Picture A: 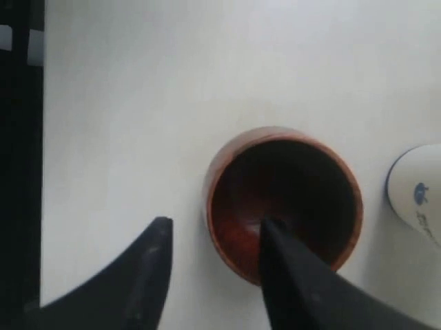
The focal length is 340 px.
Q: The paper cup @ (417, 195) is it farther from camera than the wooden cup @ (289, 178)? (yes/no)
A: no
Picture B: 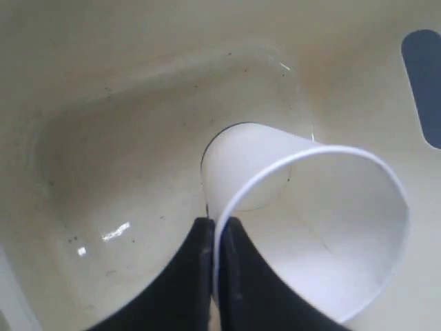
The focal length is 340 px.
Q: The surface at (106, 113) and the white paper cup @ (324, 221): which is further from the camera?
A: the surface at (106, 113)
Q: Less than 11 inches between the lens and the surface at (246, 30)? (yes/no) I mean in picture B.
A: yes
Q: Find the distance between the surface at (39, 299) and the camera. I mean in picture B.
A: approx. 8 inches
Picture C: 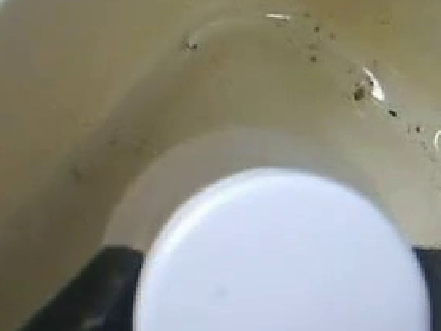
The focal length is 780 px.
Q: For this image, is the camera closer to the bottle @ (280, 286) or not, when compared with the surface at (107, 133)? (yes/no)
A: yes
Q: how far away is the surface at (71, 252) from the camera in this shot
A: approx. 10 inches
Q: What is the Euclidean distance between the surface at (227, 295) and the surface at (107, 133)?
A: approx. 7 inches
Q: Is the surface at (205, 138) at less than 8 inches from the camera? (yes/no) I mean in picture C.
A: no
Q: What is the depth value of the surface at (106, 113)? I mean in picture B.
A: approx. 8 inches
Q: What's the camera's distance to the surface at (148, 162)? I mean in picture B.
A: approx. 9 inches
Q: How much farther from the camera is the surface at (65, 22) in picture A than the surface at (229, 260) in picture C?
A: 5 inches
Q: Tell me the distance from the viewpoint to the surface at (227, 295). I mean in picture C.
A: approx. 4 inches
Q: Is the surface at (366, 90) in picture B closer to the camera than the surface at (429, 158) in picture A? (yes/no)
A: no
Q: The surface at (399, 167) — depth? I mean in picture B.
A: approx. 9 inches
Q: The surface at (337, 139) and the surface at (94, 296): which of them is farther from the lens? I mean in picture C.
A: the surface at (337, 139)
